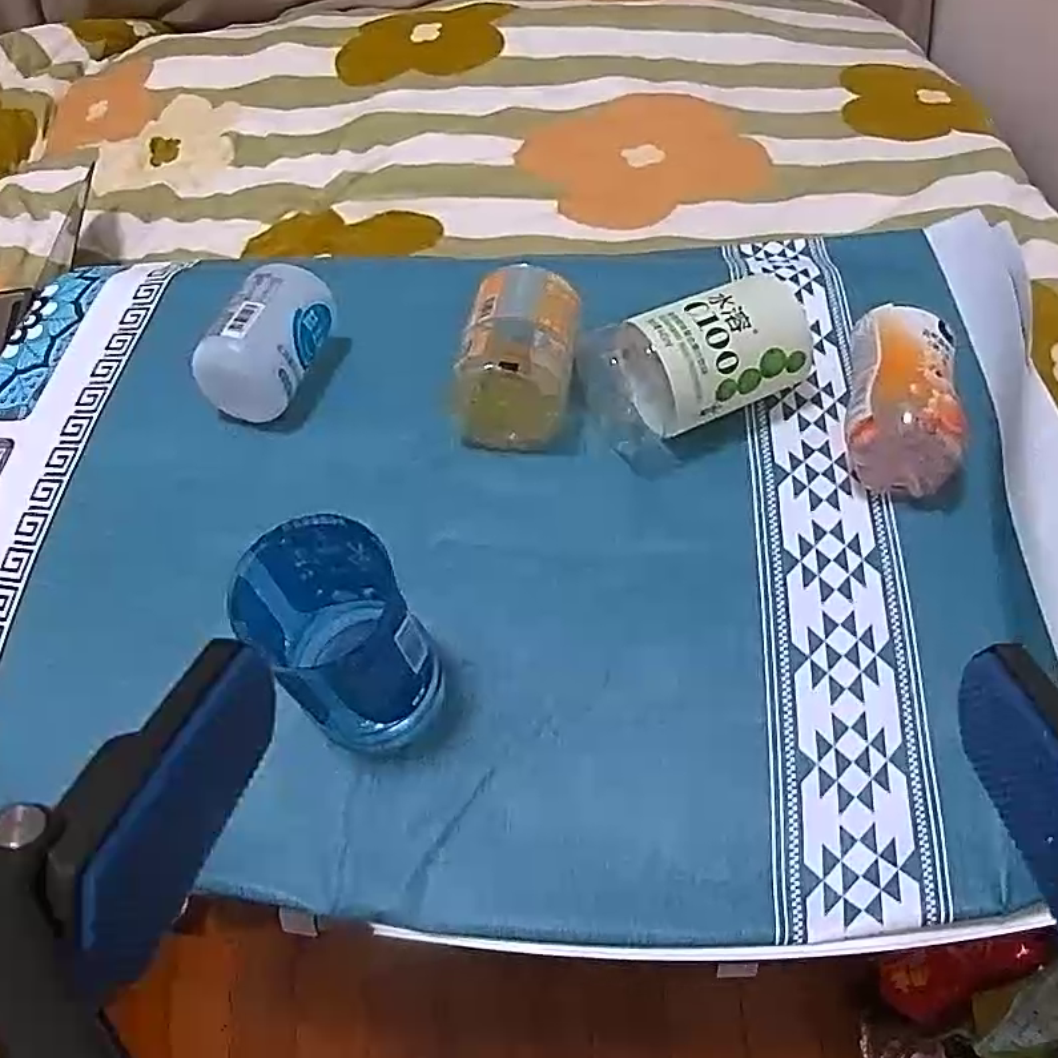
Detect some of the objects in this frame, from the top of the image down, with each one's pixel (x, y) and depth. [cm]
1. white plastic bottle: [257, 353]; 40.0 cm
2. white plastic bottle: [652, 377]; 39.0 cm
3. blue plastic cup: [320, 596]; 31.1 cm

